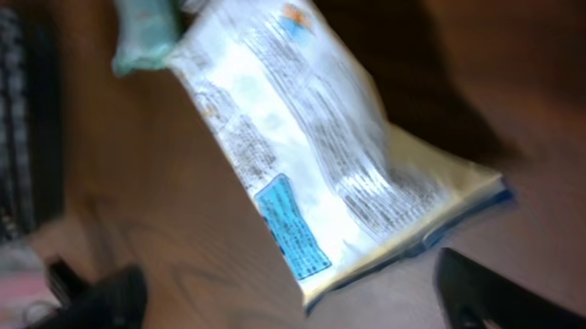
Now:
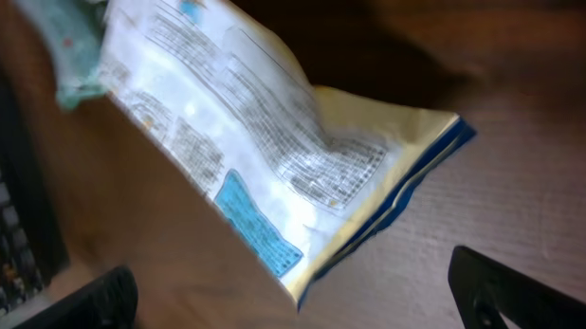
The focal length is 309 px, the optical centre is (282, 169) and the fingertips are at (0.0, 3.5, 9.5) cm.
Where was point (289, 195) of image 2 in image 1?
[338, 210]
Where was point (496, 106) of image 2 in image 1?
[533, 174]
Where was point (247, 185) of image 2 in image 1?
[295, 191]
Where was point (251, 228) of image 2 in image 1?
[286, 229]
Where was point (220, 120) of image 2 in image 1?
[286, 128]
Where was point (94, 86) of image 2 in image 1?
[153, 60]
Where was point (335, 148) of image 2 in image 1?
[394, 180]
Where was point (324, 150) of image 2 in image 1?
[385, 179]
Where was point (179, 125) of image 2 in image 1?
[241, 121]
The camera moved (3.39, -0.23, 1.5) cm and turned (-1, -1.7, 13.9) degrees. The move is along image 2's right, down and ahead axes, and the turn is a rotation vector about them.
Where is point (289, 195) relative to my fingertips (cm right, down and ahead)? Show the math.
Same point in image 1: (338, 210)
Lens distortion: small
Corrected for the turn = (338, 210) rotated by (1, 1.7, -13.9) degrees = (355, 189)
Disparity in x = 355 - 289 = 66 px
Pixels from centre = 355 - 282 = 73 px
Depth = (focal length * move right - pixels from centre * move ahead) / disparity = (309 * 3.39 - 73 * 1.5) / 66 = (1047.51 - 109.5) / 66 = 938.01 / 66 = 14.2 cm
Right of the camera = (x - centre x) * depth / focal length = (289 - 282) * 14.2 / 309 = 0.3 cm
Down from the camera = (y - centre y) * depth / focal length = (195 - 169) * 14.2 / 309 = 1.2 cm
From the fingertips = (right, down, depth) - fingertips = (0.3, 1.2, 14.2) - (0.0, 3.5, 9.5) = (0.3, -2.3, 4.7) cm
Is that point where the fingertips would close? no
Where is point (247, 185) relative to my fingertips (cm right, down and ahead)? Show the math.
Same point in image 1: (295, 191)
Lens distortion: small
Corrected for the turn = (295, 191) rotated by (1, 1.7, -13.9) degrees = (308, 181)
Disparity in x = 308 - 247 = 61 px
Pixels from centre = 308 - 282 = 26 px
Depth = (focal length * move right - pixels from centre * move ahead) / disparity = (309 * 3.39 - 26 * 1.5) / 61 = (1047.51 - 39) / 61 = 1008.51 / 61 = 16.5 cm
Right of the camera = (x - centre x) * depth / focal length = (247 - 282) * 16.5 / 309 = -1.9 cm
Down from the camera = (y - centre y) * depth / focal length = (185 - 169) * 16.5 / 309 = 0.9 cm
From the fingertips = (right, down, depth) - fingertips = (-1.9, 0.9, 16.5) - (0.0, 3.5, 9.5) = (-1.9, -2.6, 7.0) cm
Is that point where the fingertips would close? no
